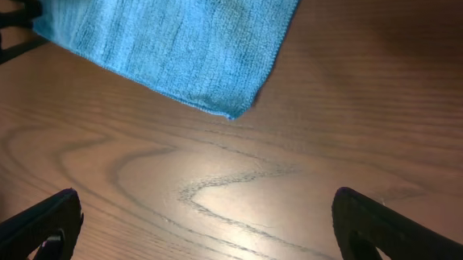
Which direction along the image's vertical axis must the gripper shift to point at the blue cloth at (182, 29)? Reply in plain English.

Move up in the image.

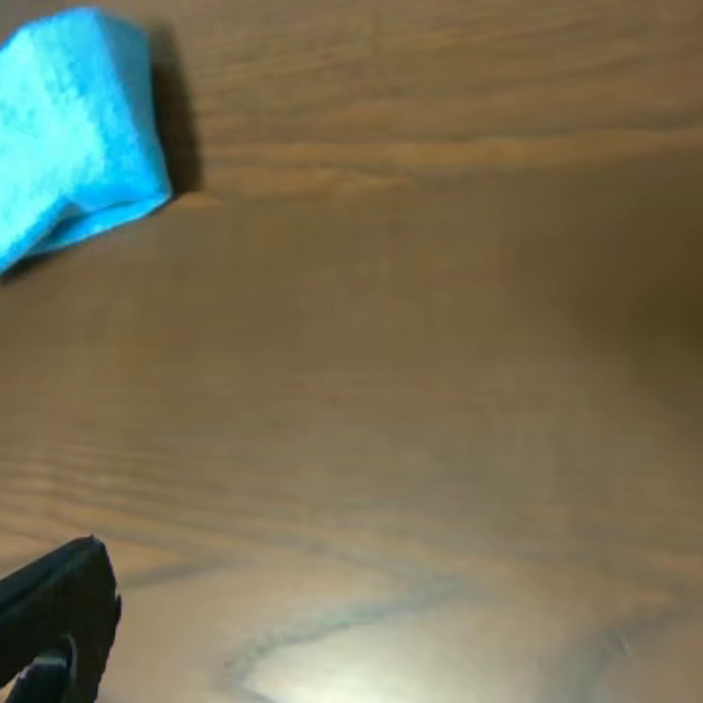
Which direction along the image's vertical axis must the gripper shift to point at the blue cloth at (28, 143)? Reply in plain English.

Move up in the image.

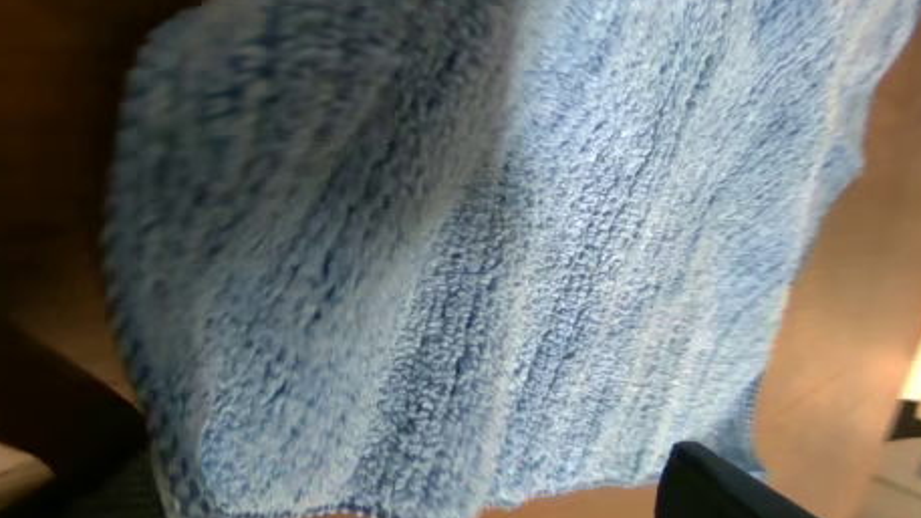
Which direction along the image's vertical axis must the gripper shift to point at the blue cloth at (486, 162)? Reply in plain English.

Move up in the image.

